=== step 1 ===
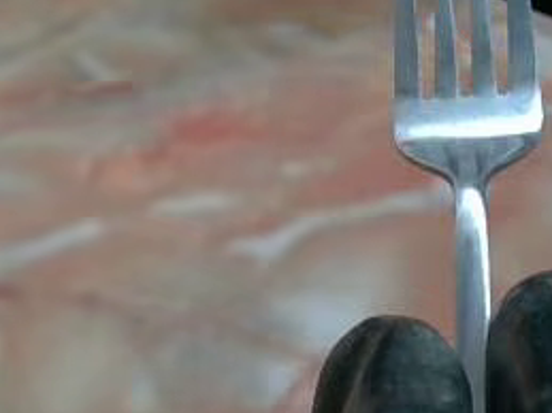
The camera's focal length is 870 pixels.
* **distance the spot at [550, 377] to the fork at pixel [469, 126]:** 7 cm
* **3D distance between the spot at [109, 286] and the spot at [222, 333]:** 4 cm
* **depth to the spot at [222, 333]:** 20 cm
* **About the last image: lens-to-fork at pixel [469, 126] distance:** 14 cm
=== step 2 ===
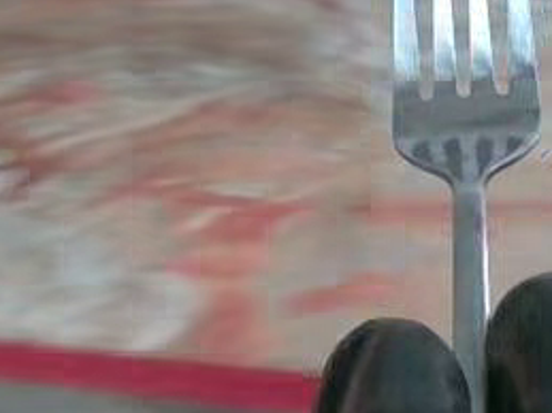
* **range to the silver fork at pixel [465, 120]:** 14 cm
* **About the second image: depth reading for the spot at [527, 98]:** 13 cm
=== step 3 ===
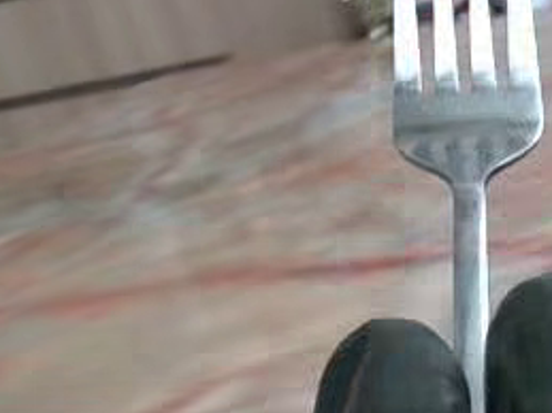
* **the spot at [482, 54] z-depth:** 14 cm
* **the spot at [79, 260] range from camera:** 60 cm
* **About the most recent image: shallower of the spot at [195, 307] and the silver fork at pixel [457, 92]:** The silver fork at pixel [457, 92]
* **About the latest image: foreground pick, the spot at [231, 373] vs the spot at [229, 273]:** The spot at [231, 373]
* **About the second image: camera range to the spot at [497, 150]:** 13 cm
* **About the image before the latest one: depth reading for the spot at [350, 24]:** 72 cm
